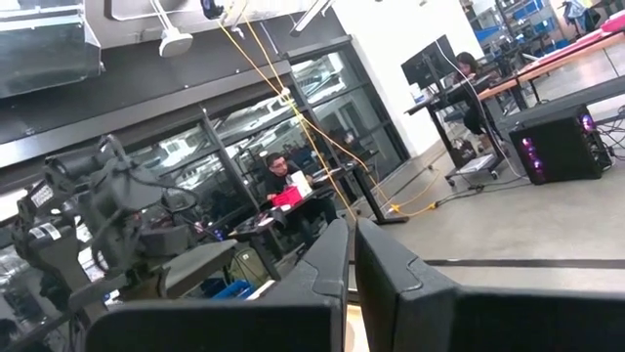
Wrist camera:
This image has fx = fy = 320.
Input: distance camera the spot at pixel (187,181)
(Unit: centimetres) Spell it out.
Output: three hundred sixty-three centimetres
Input: How far off is the spot at pixel (487,85) from whoever took this picture (centimetres)? Spell it out.
Output: three hundred five centimetres
Input: Which is closer to where the photo was taken from, the spot at pixel (585,120) or the spot at pixel (426,182)?
Output: the spot at pixel (585,120)
Input: What's the distance from my viewpoint to the spot at pixel (24,126) (centimetres)? Spell it out.
Output: two hundred sixty-three centimetres
Input: which of the spot at pixel (246,169) and the spot at pixel (383,160) does the camera see from farther away
Output: the spot at pixel (383,160)
Input: Find the distance between the spot at pixel (24,126) and the spot at pixel (487,85). (Unit: centimetres) Spell it out.
Output: four hundred fifteen centimetres
